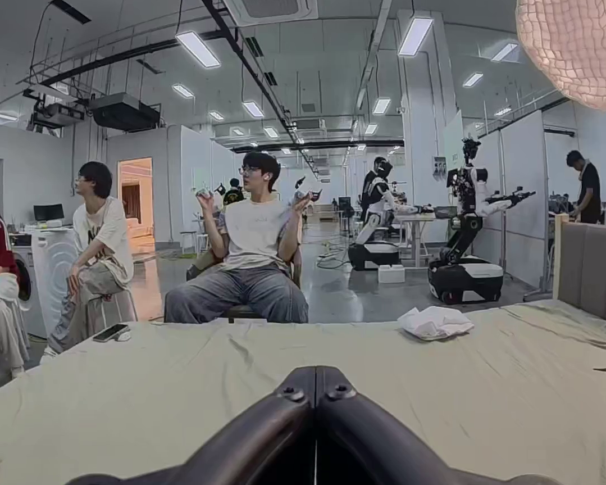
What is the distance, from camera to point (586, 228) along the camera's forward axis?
934mm

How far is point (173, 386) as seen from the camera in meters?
0.760

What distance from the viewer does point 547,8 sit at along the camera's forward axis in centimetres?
90.5

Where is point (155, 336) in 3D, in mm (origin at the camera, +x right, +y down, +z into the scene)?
(-567, 363, 1111)

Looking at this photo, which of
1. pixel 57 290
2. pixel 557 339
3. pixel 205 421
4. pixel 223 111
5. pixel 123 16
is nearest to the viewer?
pixel 205 421

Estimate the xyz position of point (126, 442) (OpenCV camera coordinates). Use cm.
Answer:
(-37.0, 41.9, 51.5)

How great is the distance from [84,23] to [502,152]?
7897mm

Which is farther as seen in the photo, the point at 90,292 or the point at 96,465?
the point at 90,292

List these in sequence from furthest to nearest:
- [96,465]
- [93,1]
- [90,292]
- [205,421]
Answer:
[93,1] → [90,292] → [205,421] → [96,465]

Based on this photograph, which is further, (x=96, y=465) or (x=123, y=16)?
(x=123, y=16)

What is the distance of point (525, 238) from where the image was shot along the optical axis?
2.829 metres

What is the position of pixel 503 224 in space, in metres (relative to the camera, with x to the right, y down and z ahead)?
(2.390, -0.198, 3.312)

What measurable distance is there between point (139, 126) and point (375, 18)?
5.888 metres

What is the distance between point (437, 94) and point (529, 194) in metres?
4.223

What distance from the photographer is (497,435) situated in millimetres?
481

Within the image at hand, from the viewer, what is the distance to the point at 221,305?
1462mm

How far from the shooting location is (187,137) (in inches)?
275.64

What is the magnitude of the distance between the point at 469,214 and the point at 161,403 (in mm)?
2867

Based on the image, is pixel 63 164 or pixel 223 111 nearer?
pixel 63 164

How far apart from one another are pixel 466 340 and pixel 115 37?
25.407ft

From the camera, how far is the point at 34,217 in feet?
17.504

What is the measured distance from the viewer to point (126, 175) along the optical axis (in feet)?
23.100

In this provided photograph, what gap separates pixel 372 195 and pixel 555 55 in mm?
3293
